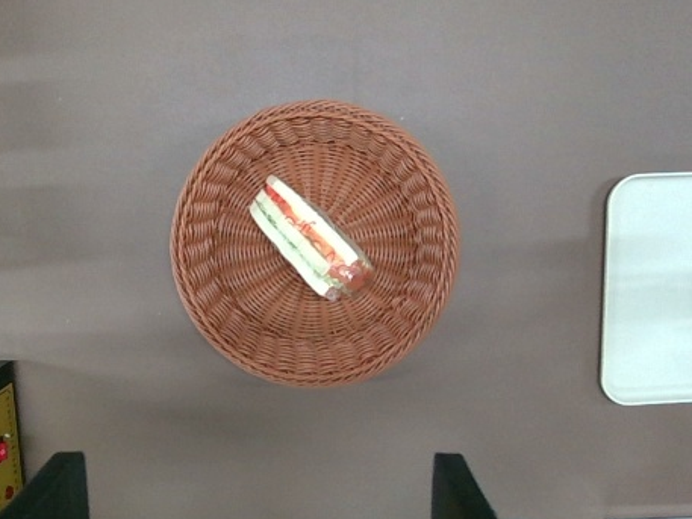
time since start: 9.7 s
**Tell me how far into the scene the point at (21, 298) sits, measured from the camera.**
~615 mm.

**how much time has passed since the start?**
9.7 seconds

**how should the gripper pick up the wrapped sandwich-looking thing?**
grip it gently across its narrow side so the soft filling doesn't get squashed.

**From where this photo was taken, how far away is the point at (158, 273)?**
~624 mm.

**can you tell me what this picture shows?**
a top-down view of a round brown wicker basket holding a wrapped sandwich-like item on a grey surface, with part of a pale tray at the right and a bit of a yellow and black object at the left.

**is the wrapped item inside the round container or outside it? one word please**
inside

